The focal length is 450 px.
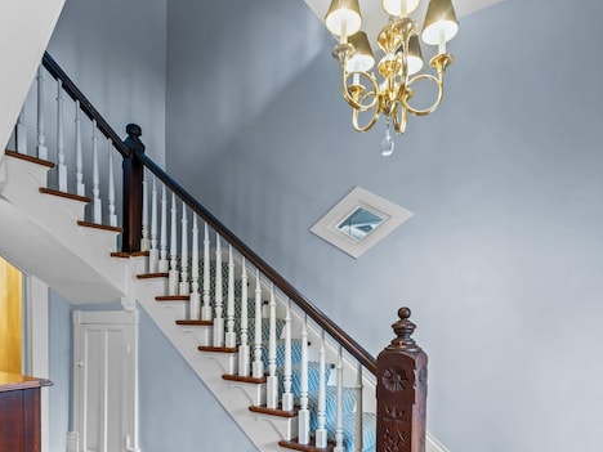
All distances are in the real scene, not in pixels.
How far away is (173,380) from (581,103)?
2899mm

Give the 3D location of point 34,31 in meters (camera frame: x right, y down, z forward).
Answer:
(-0.81, -0.58, 1.40)

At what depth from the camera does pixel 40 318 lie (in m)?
3.54

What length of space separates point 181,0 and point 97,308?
10.4 feet

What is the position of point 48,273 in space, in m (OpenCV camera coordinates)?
(-1.85, 0.35, 3.33)

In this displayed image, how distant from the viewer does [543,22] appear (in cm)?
260

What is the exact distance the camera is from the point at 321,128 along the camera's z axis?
11.1ft

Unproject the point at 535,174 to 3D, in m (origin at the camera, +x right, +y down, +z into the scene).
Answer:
(1.31, -0.29, 2.53)

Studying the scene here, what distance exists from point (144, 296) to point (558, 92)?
2.82 metres

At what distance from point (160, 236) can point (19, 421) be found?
1.65 metres

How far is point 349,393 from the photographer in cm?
288

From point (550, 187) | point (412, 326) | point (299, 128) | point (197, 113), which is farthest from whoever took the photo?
point (197, 113)

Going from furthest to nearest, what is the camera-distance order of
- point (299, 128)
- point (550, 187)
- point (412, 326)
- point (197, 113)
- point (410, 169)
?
point (197, 113)
point (299, 128)
point (410, 169)
point (550, 187)
point (412, 326)

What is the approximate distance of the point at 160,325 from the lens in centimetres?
298

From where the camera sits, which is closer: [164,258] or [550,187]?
[550,187]

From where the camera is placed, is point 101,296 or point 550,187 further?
point 101,296

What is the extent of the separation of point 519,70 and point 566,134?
18.5 inches

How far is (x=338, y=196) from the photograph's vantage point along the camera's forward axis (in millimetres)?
3252

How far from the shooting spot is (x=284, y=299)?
10.6 feet

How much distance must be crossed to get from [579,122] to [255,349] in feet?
7.03

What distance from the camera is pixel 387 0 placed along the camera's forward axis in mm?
1897

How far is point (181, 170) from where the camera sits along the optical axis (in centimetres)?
444

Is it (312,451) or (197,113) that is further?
(197,113)
